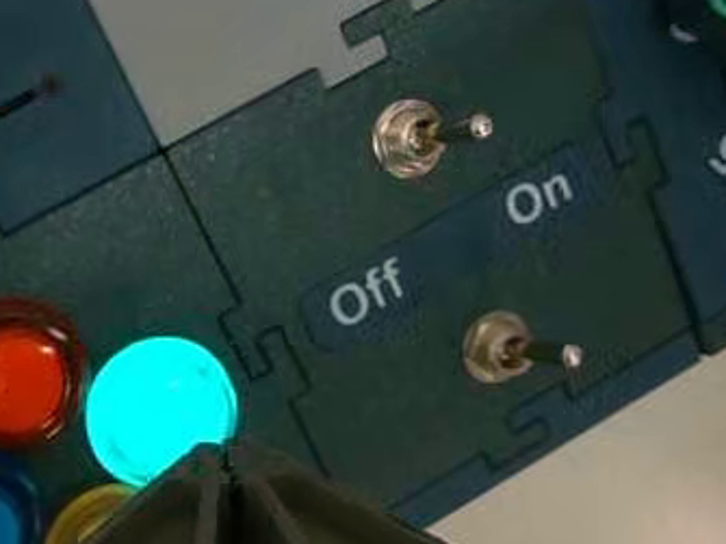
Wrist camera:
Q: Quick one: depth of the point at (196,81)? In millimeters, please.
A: The depth is 192 mm.
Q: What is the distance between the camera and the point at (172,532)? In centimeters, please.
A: Somewhere near 10 cm.
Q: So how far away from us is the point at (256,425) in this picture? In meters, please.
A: About 0.21 m from the camera.
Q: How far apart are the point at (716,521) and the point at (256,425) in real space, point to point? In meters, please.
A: Looks like 0.24 m.
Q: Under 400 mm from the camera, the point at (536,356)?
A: yes
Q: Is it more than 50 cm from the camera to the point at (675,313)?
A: no
